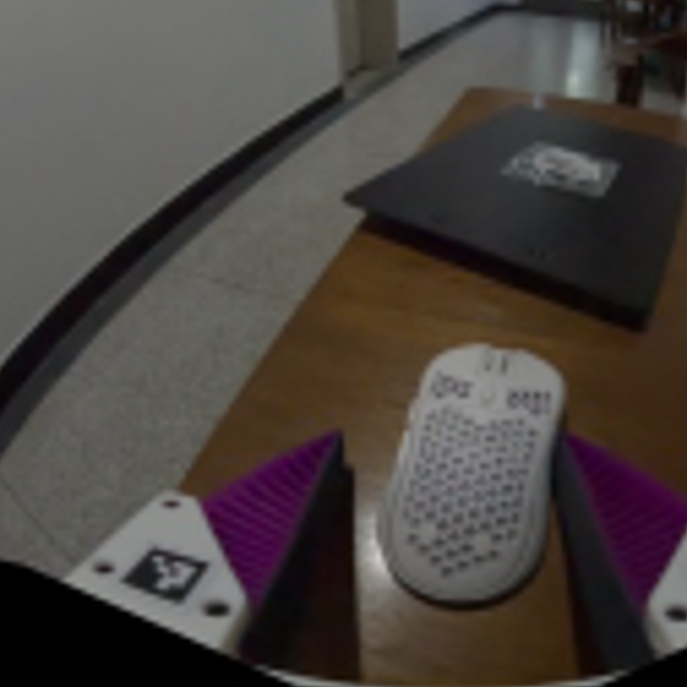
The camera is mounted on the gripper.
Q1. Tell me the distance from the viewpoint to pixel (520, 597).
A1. 0.16 m

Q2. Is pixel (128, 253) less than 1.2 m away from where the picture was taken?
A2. No

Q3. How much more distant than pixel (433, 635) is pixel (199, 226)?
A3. 1.83 m

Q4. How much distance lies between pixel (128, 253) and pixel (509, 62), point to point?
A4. 3.47 m

